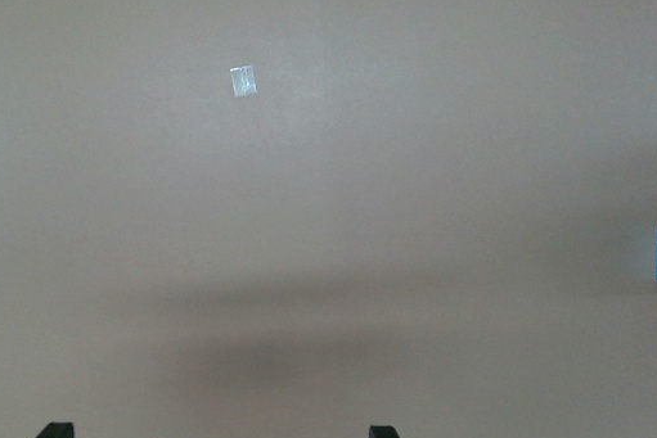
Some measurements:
Up or down, in the image from the gripper's camera, to point the fingers at the small pale scrap at pixel (243, 75)? Answer in JSON. -> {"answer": "up"}
How far must I push the gripper forward so the fingertips line up with the small pale scrap at pixel (243, 75) in metres? Round it. Answer in JSON. -> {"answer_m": 0.39}
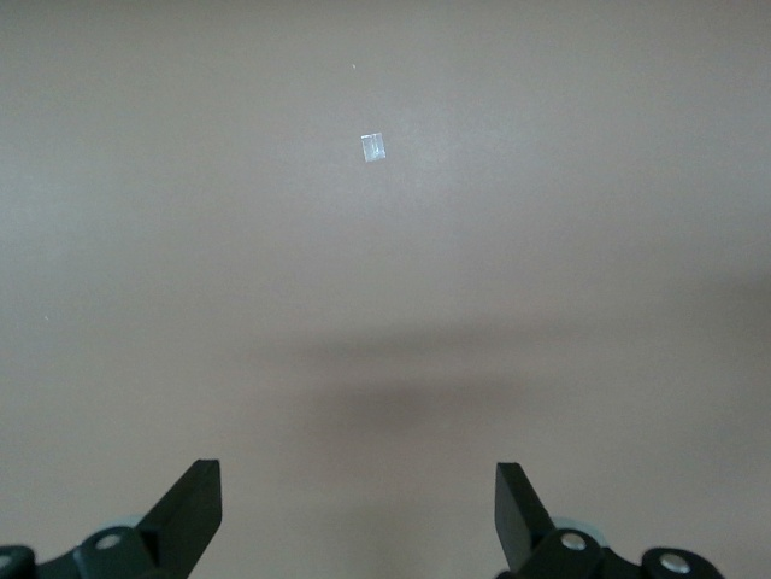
Up or down, in the image from the gripper's camera, to point the fingers at the small pale scrap? Answer in JSON. -> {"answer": "up"}
How far must I push the gripper forward so the fingertips line up with the small pale scrap in metres? Round it. Answer in JSON. -> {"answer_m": 0.40}
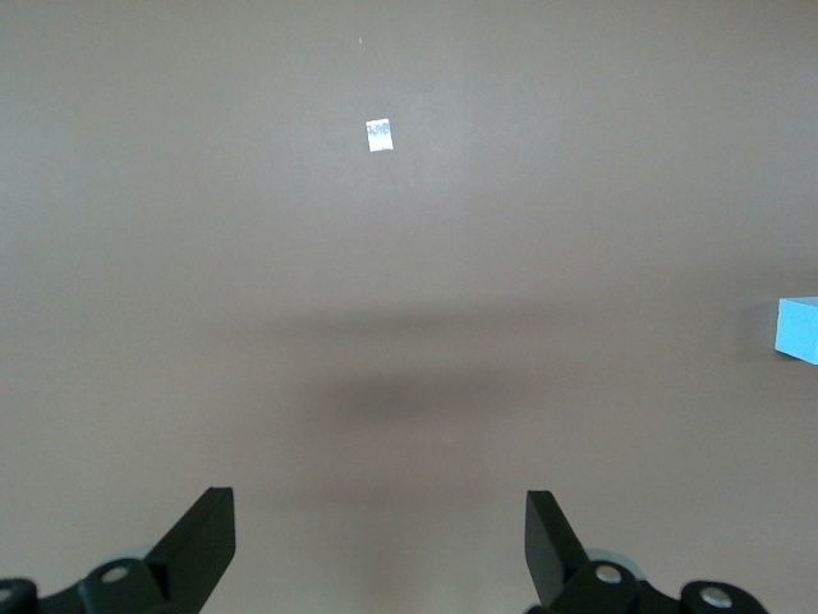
Up or down, in the image from the gripper's camera, to point the fingers at the small pale scrap at pixel (378, 131)? Answer in JSON. -> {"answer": "up"}
How far must I push the gripper forward so the fingertips line up with the small pale scrap at pixel (378, 131) in metres? Round it. Answer in JSON. -> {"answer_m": 0.37}
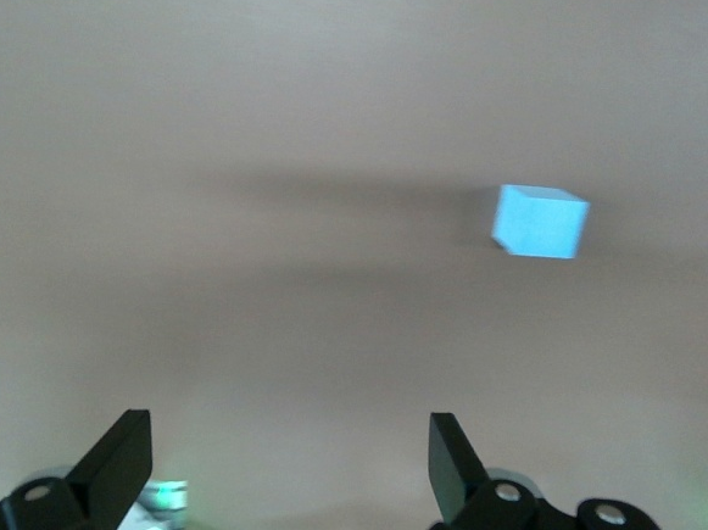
Up or down, in the image from the gripper's camera, to point the fingers at the blue block? Answer in JSON. -> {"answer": "up"}
How far must I push the gripper forward so the fingertips line up with the blue block in metres? Round it. Answer in JSON. -> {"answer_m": 0.30}
